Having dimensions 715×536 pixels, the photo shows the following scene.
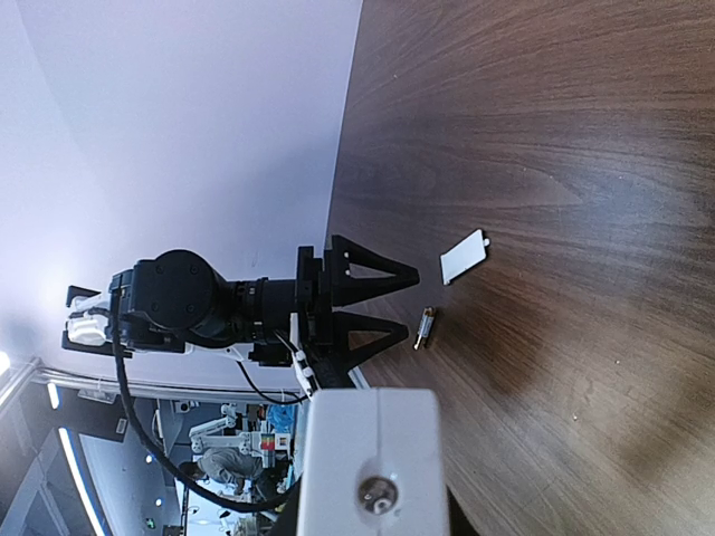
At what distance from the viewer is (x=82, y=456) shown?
314.3 centimetres

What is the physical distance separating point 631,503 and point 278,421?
1.015 m

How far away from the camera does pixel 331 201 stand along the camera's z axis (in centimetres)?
77.0

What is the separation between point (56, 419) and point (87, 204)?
60.9cm

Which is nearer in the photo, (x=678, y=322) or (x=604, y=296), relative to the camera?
(x=678, y=322)

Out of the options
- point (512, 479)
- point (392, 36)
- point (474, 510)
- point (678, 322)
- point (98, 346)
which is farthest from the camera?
point (392, 36)

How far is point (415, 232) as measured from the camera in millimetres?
392

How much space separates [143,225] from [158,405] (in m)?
0.488

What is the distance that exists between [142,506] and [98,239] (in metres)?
5.441

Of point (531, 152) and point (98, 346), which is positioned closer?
point (531, 152)

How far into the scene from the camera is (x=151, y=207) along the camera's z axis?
724 mm

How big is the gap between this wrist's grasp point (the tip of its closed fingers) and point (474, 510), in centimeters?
22.2

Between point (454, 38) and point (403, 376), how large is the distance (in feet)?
1.165

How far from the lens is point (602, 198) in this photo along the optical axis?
173 millimetres

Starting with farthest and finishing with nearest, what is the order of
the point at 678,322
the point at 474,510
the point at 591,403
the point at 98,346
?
the point at 98,346
the point at 474,510
the point at 591,403
the point at 678,322

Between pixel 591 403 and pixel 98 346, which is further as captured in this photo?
pixel 98 346

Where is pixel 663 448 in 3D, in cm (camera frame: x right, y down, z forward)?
(13.7, 8.3, 12.1)

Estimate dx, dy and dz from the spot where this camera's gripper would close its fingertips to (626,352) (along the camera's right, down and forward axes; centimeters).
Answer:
(12.8, -1.2, 6.0)

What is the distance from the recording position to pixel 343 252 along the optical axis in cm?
30.9

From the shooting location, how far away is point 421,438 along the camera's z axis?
6.5 centimetres

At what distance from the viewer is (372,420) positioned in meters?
0.068

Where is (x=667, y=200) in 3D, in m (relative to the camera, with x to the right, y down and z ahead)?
(0.142, -0.030, 0.135)

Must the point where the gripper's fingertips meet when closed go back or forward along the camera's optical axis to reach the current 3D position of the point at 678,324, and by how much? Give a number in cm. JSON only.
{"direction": "forward", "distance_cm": 3.4}

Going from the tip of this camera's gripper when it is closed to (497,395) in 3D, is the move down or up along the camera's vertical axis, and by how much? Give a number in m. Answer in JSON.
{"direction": "down", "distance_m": 0.036}

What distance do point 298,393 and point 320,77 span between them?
75.4 centimetres

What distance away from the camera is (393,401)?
7.2 centimetres

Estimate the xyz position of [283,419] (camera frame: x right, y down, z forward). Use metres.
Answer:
(-0.229, 0.441, 1.013)
